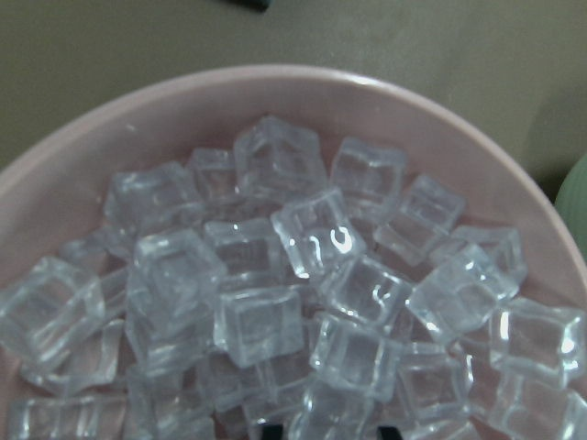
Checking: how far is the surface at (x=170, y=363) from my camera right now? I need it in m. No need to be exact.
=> 0.14
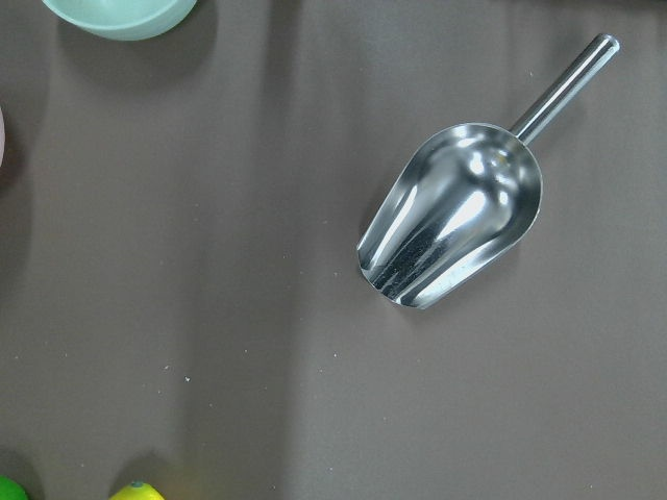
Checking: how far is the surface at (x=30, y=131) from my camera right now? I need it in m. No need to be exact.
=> 0.40
